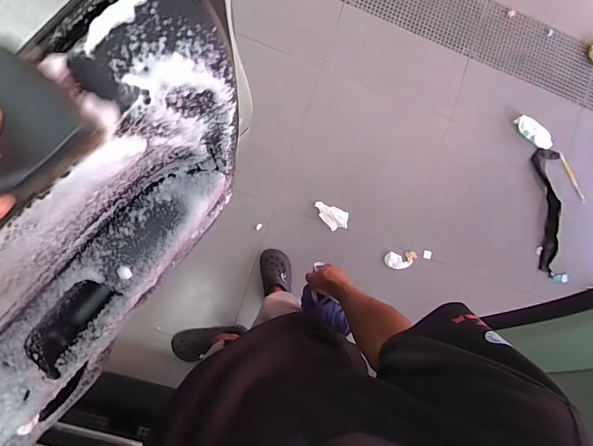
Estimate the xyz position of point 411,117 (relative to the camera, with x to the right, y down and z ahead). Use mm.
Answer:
(520, -476, 1764)

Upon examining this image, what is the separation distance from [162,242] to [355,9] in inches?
61.53

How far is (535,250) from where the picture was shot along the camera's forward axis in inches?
70.75

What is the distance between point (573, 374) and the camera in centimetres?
80.6

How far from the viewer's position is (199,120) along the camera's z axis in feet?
1.143

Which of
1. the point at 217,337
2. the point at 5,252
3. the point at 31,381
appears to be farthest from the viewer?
the point at 217,337

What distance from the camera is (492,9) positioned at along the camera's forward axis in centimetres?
183.9

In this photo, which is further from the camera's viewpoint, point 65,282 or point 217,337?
point 217,337

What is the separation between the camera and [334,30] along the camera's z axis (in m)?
1.699

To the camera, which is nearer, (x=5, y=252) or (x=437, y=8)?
(x=5, y=252)

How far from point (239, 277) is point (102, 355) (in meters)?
0.758

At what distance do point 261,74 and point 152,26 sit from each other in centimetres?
176.0

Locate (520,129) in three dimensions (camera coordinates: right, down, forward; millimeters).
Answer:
(1040, -432, 1808)

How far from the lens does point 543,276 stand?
1.808 m

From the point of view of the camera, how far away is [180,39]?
0.882 feet

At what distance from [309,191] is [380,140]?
0.476 m

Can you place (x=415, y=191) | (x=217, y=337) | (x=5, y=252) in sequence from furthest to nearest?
(x=415, y=191), (x=217, y=337), (x=5, y=252)

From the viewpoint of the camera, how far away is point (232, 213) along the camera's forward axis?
5.061 feet

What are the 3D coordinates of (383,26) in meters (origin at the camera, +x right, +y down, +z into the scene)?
(0.378, -0.849, 1.682)

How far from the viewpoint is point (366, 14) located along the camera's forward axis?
1686 millimetres

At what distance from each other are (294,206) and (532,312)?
2.939ft

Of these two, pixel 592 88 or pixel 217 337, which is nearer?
pixel 217 337

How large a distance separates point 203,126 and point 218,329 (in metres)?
1.244
